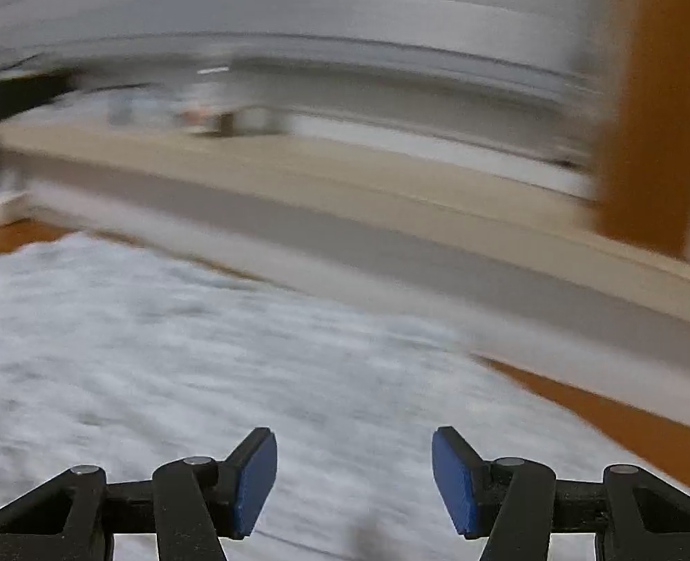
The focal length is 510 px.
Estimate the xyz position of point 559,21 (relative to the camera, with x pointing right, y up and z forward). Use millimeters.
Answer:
(158, 196, 329)

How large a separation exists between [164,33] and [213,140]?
0.171 metres

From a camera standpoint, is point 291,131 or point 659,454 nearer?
point 659,454

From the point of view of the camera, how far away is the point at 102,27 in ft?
1.725

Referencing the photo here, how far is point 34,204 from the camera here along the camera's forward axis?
22.24 inches

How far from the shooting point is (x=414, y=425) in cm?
26.9

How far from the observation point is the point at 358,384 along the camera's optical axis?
29.8cm

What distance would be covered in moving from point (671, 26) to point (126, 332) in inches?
15.42

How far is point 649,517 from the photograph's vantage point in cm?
6.8

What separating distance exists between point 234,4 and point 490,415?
1.397 feet

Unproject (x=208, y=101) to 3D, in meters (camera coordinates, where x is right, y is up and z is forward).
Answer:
(-0.121, 0.160, 0.433)

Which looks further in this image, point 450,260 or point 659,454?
point 450,260

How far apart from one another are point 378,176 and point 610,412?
0.760ft

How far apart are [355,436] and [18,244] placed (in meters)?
0.425

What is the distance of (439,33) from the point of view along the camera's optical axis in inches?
14.71

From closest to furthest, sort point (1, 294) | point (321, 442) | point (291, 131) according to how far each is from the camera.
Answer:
point (321, 442) < point (1, 294) < point (291, 131)

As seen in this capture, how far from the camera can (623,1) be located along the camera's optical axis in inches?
9.98

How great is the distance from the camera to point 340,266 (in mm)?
406

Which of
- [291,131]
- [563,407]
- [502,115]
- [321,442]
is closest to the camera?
[321,442]

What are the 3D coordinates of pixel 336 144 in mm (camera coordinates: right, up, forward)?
(-8, 125, 463)

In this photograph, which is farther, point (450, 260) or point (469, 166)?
point (469, 166)

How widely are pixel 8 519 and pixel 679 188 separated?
33.3 centimetres

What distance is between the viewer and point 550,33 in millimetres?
336
